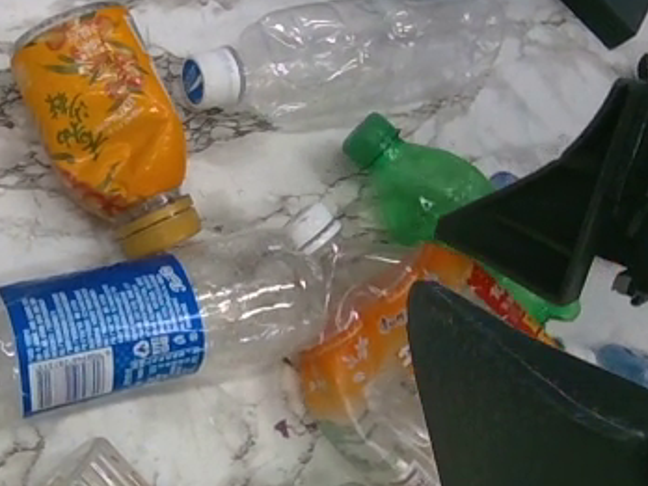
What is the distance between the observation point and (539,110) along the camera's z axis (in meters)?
0.559

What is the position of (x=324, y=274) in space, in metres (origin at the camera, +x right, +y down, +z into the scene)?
(0.000, 0.015, 0.361)

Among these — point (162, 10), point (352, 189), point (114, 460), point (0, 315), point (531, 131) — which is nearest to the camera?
point (0, 315)

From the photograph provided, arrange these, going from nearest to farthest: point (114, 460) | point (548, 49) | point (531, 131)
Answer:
point (114, 460)
point (531, 131)
point (548, 49)

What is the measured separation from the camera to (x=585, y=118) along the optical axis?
23.05 inches

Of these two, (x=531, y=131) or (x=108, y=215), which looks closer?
(x=108, y=215)

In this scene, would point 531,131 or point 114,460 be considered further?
point 531,131

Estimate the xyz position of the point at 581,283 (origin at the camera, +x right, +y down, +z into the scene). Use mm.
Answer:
(112, 17, 339)

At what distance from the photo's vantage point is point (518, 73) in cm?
55.9

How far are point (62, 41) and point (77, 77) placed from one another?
0.017 m

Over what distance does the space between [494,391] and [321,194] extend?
0.327m

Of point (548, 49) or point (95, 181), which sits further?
point (548, 49)

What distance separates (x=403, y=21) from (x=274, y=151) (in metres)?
0.112

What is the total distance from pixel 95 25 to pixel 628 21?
464 millimetres

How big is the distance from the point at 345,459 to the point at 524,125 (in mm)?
289

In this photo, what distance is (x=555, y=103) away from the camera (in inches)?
22.50

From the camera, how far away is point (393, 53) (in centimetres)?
44.1

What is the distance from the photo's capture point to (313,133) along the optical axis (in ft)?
1.450

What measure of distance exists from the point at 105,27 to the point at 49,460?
194 mm

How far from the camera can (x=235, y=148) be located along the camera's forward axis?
16.13 inches

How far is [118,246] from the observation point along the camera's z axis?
35.5 centimetres

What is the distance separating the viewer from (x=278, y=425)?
37.4 cm

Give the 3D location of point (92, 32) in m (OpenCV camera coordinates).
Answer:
(-0.102, -0.093, 0.309)
